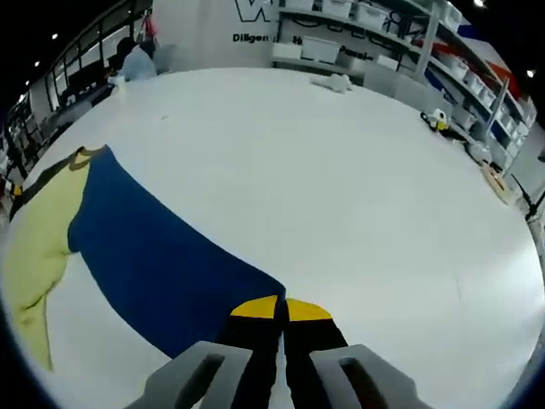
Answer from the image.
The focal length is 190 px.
Taking depth into account, point (x=383, y=82) and point (x=227, y=86) are 1644 mm apart.
Seen from the camera, point (x=340, y=136) lies at a depth of 299 mm.
Of the pair point (x=383, y=82) and point (x=351, y=261), the one farther out is point (x=383, y=82).
In the real scene, point (x=277, y=184) and point (x=326, y=158) are separated by 92 mm, point to point.
The estimated distance from point (x=217, y=143) to point (x=340, y=136) is 202 mm.
Given point (x=326, y=158) and point (x=227, y=86), the farther one from the lens is point (x=227, y=86).
